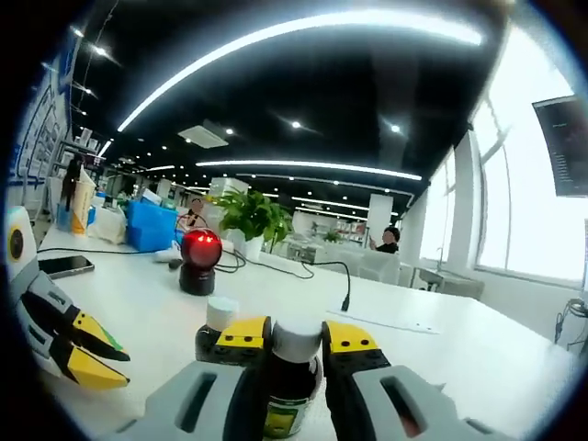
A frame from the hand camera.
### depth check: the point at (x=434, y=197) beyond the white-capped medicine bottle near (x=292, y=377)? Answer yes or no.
yes

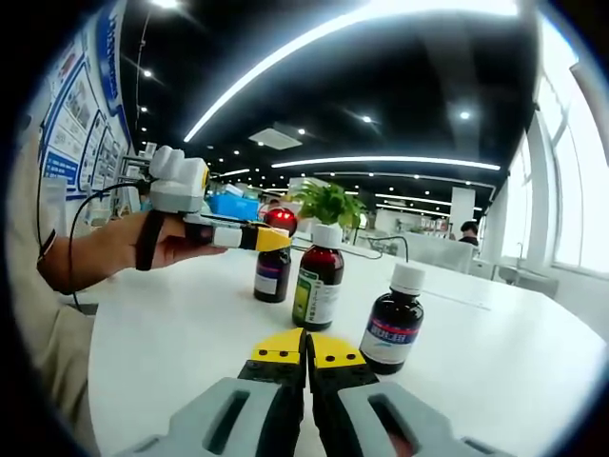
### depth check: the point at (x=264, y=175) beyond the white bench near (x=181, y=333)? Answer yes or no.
yes

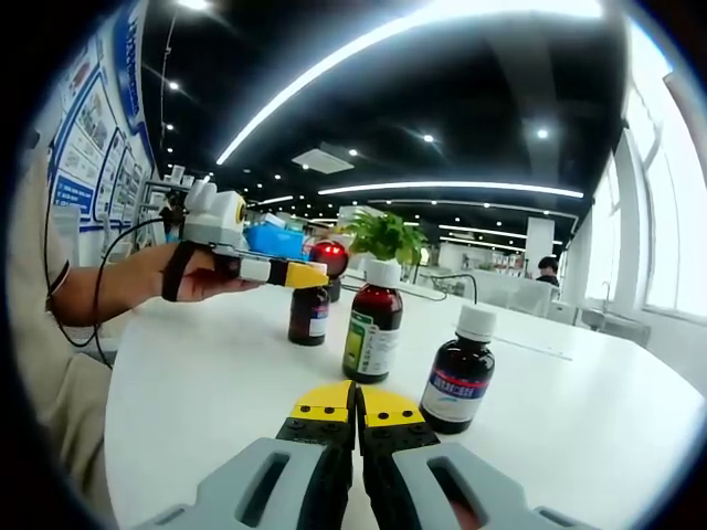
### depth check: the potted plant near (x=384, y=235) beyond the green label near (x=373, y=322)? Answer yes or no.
yes

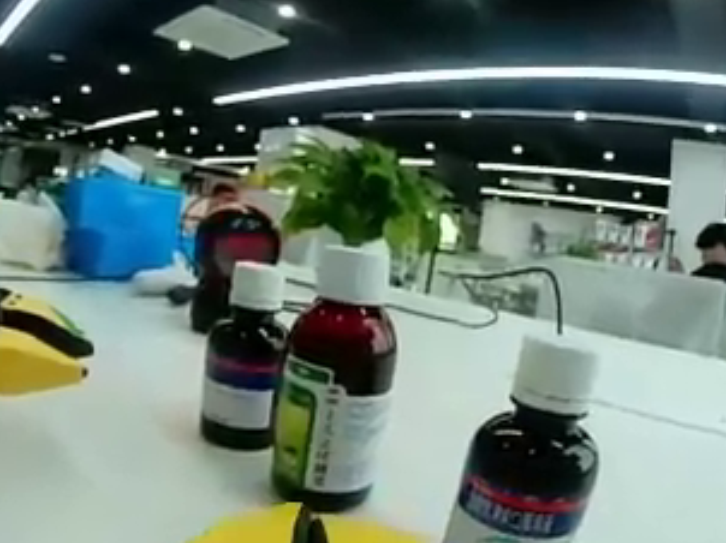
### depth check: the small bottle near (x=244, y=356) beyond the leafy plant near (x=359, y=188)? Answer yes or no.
no

